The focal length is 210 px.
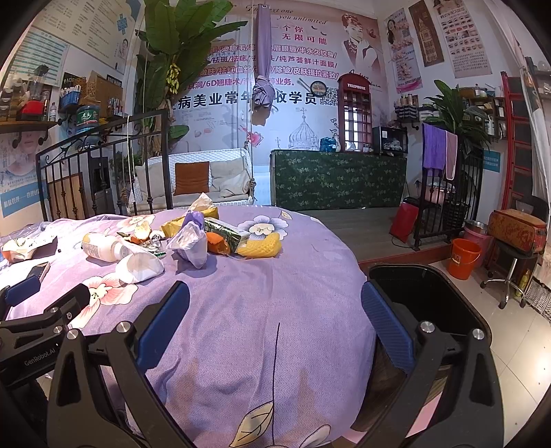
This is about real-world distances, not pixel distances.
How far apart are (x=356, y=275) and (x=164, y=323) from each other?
1.054 feet

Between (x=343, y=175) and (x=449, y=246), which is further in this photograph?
(x=343, y=175)

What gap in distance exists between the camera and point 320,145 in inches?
112.36

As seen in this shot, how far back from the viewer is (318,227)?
557 mm

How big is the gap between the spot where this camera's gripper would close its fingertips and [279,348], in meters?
0.117

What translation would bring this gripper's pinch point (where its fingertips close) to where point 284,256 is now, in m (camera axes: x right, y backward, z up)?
(0.014, -0.274, -0.025)

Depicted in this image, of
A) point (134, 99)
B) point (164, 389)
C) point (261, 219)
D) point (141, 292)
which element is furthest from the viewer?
point (134, 99)

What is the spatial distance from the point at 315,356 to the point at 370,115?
11.100 ft

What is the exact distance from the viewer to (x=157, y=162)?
191.9 centimetres

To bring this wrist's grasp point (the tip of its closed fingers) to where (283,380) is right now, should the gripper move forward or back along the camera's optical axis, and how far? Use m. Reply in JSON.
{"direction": "forward", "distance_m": 0.033}

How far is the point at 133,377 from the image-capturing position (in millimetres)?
39

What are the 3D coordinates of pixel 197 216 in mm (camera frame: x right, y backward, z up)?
(-144, -369, 14)

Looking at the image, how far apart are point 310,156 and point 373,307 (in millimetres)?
2547

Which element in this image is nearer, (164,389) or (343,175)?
(164,389)

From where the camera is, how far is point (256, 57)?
2.188 metres

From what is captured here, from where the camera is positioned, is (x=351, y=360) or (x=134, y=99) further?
(x=134, y=99)

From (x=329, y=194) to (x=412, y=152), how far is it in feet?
4.800

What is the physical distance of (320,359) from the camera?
188mm

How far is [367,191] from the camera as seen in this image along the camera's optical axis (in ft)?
8.671

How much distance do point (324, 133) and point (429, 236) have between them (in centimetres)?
204.2

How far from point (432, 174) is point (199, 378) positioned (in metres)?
1.778

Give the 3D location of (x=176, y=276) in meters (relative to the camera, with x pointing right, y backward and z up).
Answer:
(-0.171, -0.325, -0.089)

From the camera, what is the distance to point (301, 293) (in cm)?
28.9

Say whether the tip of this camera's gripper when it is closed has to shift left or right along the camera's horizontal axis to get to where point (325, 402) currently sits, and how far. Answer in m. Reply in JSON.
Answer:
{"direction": "right", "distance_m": 0.044}

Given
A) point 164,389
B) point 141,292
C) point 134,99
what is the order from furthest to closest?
point 134,99 > point 141,292 > point 164,389

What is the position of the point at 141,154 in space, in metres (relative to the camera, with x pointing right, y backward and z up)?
(-1.772, -2.247, 0.906)

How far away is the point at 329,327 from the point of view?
0.755 feet
